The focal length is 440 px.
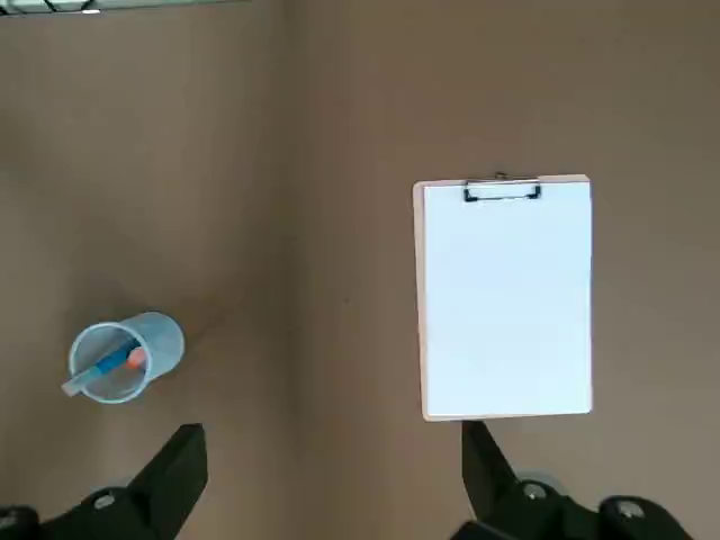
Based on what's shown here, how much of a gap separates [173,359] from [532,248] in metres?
0.478

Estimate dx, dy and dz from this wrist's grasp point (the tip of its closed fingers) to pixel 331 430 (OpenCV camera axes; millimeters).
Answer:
(-31, 155, 419)

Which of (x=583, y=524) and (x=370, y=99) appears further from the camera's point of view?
(x=370, y=99)

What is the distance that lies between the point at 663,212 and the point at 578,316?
17.3 centimetres

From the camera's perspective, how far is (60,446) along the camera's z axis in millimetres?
577

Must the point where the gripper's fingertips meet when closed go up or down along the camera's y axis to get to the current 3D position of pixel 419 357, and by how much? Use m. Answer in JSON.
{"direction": "down", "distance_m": 0.057}

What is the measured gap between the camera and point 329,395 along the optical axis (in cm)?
57.2

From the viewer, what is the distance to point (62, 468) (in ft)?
1.899

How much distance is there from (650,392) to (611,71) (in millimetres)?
419

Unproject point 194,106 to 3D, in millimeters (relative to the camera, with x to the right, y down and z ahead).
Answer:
(-214, -212, 553)

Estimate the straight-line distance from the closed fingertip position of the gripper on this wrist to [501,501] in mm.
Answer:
73

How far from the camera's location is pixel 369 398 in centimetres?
57.2

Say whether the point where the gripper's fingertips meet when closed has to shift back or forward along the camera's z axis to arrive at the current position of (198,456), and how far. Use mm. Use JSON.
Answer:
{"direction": "back", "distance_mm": 22}

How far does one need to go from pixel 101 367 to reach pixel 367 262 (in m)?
0.331

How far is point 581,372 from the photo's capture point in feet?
1.866

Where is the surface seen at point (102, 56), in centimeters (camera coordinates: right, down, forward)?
(-33.0, -27.5, 55.1)

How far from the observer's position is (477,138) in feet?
1.819

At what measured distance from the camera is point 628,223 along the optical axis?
55.9 centimetres

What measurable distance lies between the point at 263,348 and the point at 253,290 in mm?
76

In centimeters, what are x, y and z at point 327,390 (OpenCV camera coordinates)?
(-4.4, 15.6, 57.2)

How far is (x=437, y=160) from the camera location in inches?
21.89

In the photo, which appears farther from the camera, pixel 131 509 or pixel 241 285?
pixel 241 285

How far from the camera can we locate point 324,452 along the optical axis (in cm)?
57.6

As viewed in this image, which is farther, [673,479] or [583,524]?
[673,479]

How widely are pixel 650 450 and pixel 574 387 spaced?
135mm
